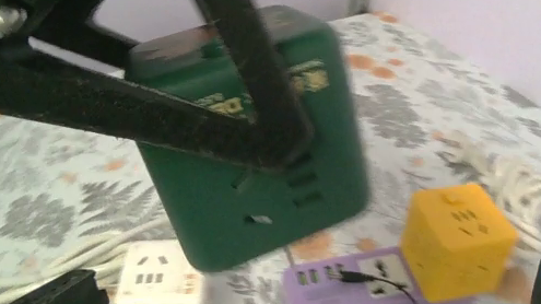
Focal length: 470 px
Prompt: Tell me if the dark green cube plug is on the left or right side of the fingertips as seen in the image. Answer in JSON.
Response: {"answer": "left"}

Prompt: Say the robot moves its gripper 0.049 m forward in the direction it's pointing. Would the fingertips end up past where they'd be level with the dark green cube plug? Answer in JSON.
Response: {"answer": true}

